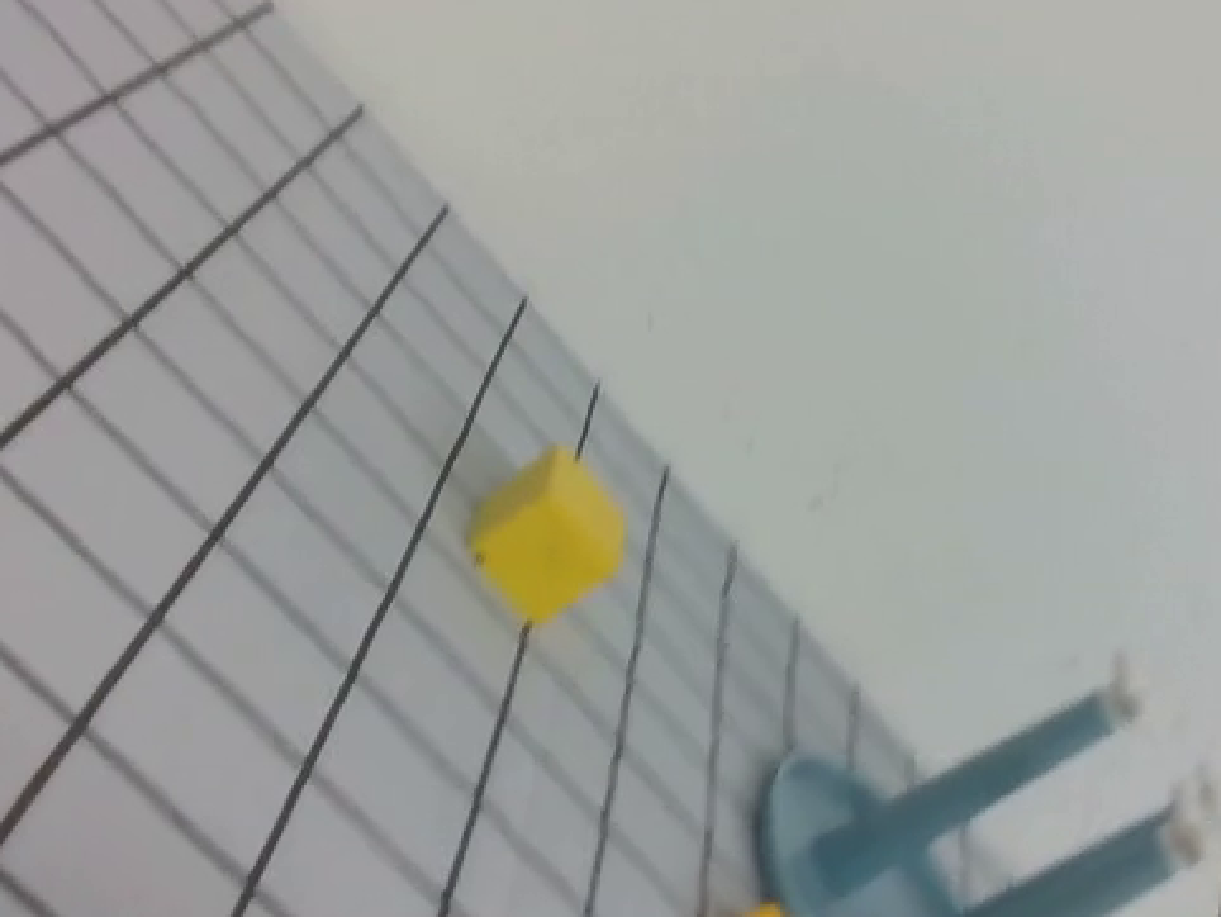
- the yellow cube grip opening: 47 mm.
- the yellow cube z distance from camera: 476 mm.
